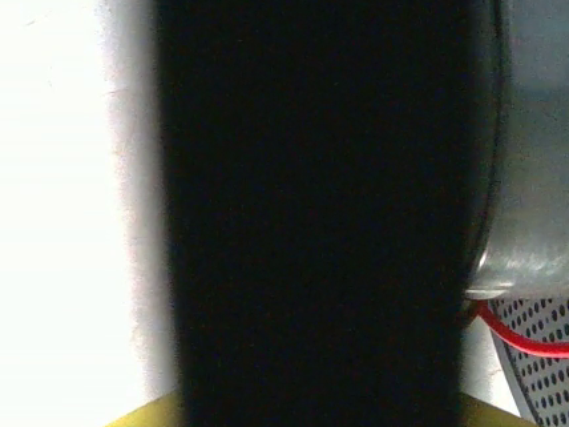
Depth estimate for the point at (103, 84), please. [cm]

I'd estimate 32.3cm.

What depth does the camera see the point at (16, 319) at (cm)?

Approximately 41.0cm.

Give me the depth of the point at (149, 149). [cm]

About 32.7cm from the camera.

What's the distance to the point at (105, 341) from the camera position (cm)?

Approximately 38.9cm.

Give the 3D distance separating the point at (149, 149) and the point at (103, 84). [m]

About 0.049m.

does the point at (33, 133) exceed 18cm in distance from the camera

Yes

